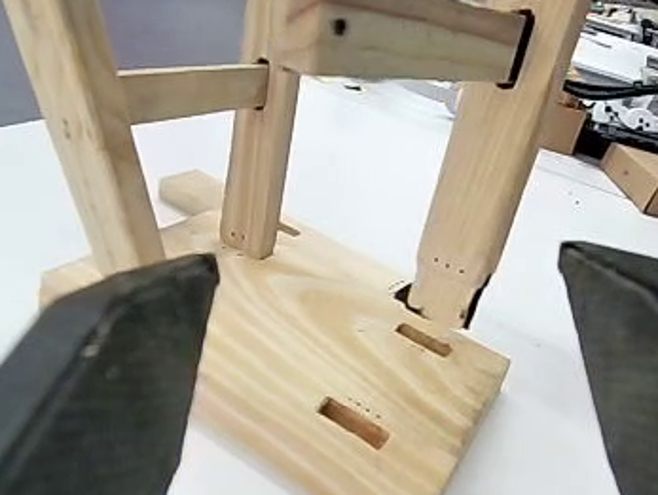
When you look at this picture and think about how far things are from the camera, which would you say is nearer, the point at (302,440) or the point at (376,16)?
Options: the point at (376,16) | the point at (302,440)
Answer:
the point at (376,16)
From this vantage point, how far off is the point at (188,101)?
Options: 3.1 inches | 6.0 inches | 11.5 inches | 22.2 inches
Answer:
11.5 inches
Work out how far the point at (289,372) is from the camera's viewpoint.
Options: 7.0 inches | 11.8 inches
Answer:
11.8 inches
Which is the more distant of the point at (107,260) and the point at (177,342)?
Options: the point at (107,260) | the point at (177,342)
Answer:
the point at (107,260)
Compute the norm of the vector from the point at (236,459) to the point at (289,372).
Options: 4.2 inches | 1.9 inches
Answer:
1.9 inches
